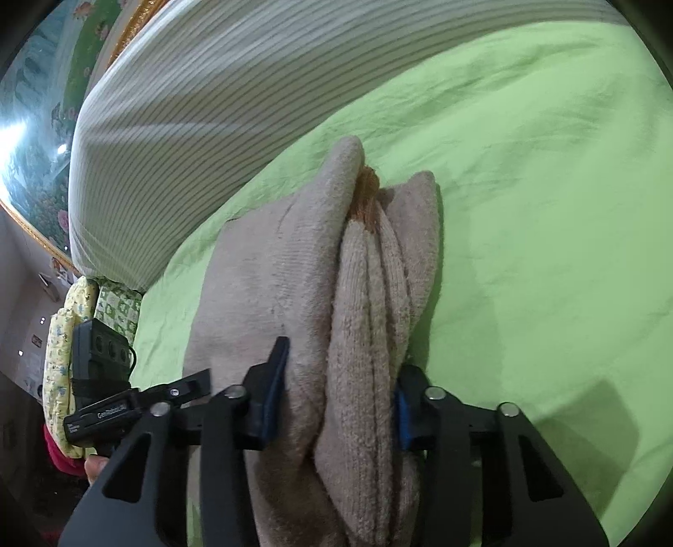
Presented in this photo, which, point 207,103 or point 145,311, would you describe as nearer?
point 207,103

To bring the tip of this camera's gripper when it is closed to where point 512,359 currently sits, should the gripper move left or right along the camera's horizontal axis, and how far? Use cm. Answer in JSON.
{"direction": "right", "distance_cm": 7.6}

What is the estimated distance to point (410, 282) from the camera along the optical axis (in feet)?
0.373

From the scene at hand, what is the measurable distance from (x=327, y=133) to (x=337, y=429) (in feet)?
0.850

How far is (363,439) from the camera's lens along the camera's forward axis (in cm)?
7.4

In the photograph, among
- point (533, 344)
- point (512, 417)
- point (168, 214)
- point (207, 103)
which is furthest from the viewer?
point (168, 214)

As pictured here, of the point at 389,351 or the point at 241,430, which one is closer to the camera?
the point at 241,430

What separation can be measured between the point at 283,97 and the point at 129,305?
68.1 centimetres

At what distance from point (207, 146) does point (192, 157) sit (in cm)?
3.0

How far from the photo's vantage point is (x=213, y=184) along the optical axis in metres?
0.315

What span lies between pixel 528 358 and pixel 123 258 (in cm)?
68.1

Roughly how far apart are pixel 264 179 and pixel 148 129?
0.191 m

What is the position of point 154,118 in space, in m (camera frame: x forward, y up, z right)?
(0.229, 0.206, -0.234)

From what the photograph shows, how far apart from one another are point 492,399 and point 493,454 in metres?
0.038

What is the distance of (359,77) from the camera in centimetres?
21.0

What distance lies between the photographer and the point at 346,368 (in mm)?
86

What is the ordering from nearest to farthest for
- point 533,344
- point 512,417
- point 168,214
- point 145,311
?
point 512,417 → point 533,344 → point 168,214 → point 145,311

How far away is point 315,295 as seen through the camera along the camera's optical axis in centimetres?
10.2

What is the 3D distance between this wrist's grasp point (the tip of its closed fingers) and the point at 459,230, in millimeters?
93

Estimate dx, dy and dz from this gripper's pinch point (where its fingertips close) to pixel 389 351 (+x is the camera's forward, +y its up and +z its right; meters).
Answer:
(-0.031, 0.007, 0.020)

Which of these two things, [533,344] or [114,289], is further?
[114,289]

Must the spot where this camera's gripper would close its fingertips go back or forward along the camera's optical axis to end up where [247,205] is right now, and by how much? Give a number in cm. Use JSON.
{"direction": "forward", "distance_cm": 17.6}

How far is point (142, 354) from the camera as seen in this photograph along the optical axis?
0.465m

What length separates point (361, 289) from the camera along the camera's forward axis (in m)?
0.100

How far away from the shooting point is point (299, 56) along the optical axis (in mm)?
194

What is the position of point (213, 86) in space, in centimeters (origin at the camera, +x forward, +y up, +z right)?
(21.3, 21.6, -13.8)

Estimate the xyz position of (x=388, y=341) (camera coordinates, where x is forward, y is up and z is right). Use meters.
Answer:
(0.099, -0.025, 0.021)
